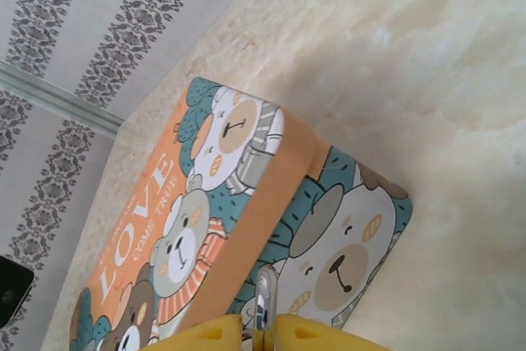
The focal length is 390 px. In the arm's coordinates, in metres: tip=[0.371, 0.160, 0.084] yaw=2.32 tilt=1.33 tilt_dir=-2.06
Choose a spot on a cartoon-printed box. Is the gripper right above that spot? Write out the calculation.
Cartoon-printed box: at (241, 191)
Where the gripper would land: (249, 333)
Gap right in the image: about -0.002 m
Gap up in the image: about 0.046 m
Image right, in the arm's axes = (cos(yaw), sin(yaw)) = (cos(2.32), sin(2.32)) = (-0.681, 0.732)
Image up, in the arm's axes = (-sin(yaw), cos(yaw)) = (-0.732, -0.681)
Move = gap right * image right + gap up * image up = -0.002 * (-0.681, 0.732) + 0.046 * (-0.732, -0.681) = (-0.032, -0.033) m
Target = tip + move = (0.371, 0.160) + (-0.032, -0.033) = (0.339, 0.127) m
Length of the move = sqrt((-0.032)^2 + (-0.033)^2) = 0.046 m
Lined up (within 0.02 m)? 0.046 >= 0.02, so no
